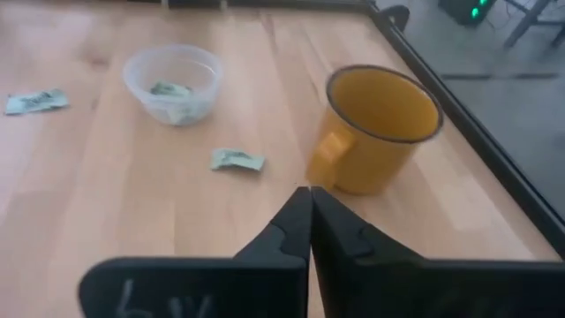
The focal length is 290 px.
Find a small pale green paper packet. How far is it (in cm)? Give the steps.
Pixel: (226, 157)
Edges: (212, 159), (264, 160)
Size in pixels = √((264 - 212)² + (160 - 159)²) = 52 px
Physical size ≈ 5.6 cm
Distance from the camera = focal length · physical size / size in pixels = 290 · 5.6 / 52 = 31.2 cm
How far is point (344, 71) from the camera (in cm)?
29.0
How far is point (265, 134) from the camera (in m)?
0.352
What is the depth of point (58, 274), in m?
0.224
